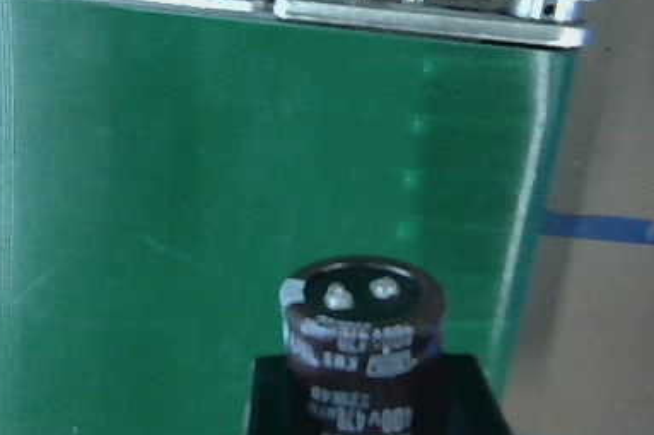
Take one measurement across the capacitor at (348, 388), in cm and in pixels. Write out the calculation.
True size: about 2.6 cm
Edges: (296, 388), (441, 388)
Size in the image = 441 - 296 = 145 px
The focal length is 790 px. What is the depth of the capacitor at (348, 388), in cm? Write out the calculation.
Depth = focal length * true size / size in the image = 790 * 2.6 / 145 = 14.2 cm
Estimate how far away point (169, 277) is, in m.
0.213
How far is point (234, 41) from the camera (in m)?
0.194
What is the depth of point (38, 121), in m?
0.200
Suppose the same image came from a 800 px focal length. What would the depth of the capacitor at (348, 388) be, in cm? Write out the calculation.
Depth = focal length * true size / size in the image = 800 * 2.6 / 145 = 14.3 cm
